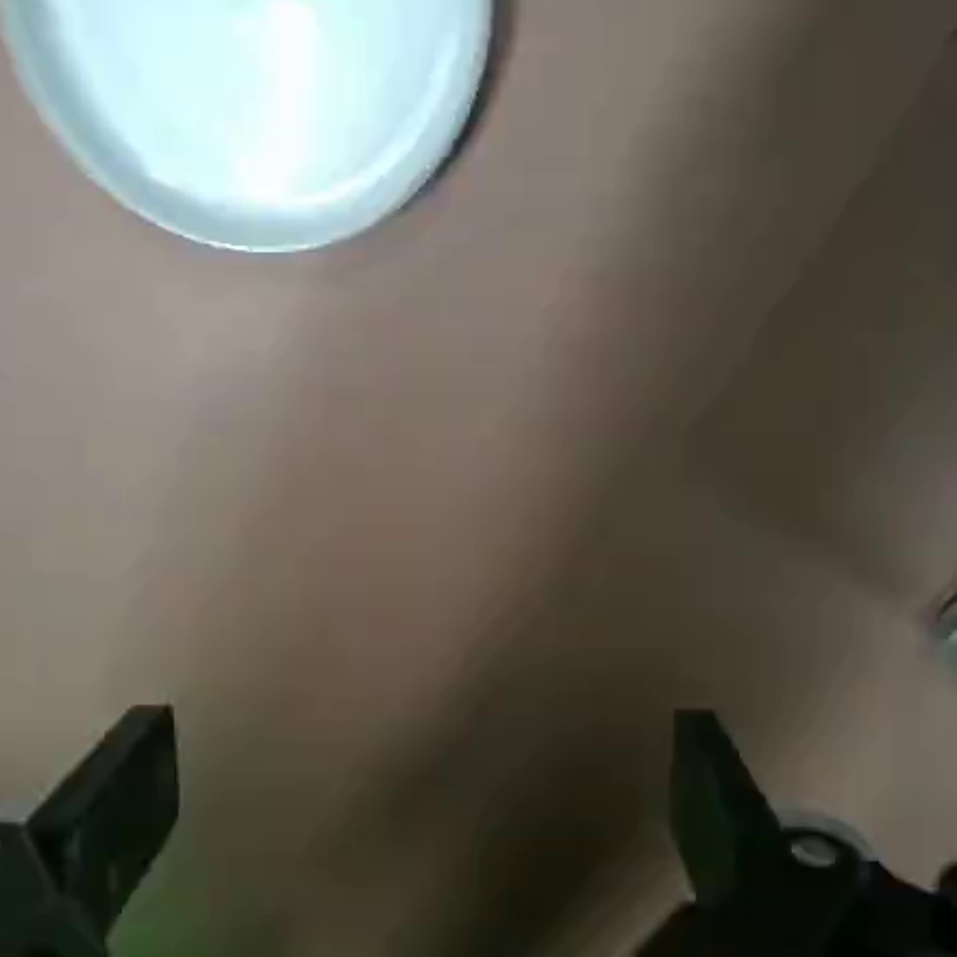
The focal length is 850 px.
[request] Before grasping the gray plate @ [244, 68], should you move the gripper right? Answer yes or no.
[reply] No
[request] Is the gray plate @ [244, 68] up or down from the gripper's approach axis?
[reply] Up.
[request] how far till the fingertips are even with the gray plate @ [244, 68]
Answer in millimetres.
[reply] 193 millimetres forward.
